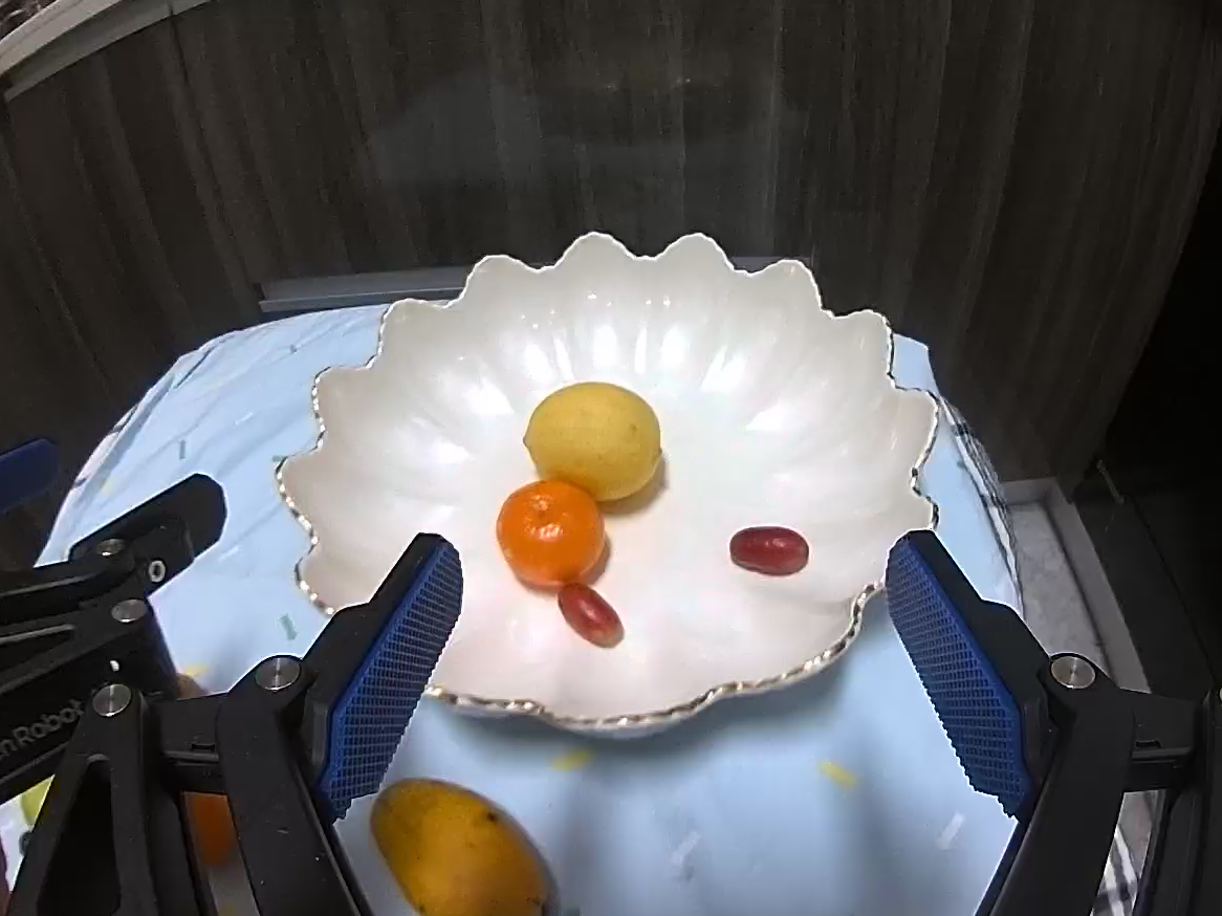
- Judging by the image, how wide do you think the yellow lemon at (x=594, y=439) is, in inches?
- 2.4in wide.
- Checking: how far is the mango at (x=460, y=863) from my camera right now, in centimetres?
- 15.1cm from the camera.
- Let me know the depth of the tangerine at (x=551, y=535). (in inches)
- Approximately 9.9in.
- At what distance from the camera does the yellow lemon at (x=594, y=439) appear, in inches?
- Close to 10.8in.
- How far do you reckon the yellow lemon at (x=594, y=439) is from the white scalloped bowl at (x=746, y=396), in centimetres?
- 10.4cm or so.
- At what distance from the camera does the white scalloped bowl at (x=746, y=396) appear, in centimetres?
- Estimated at 34.7cm.
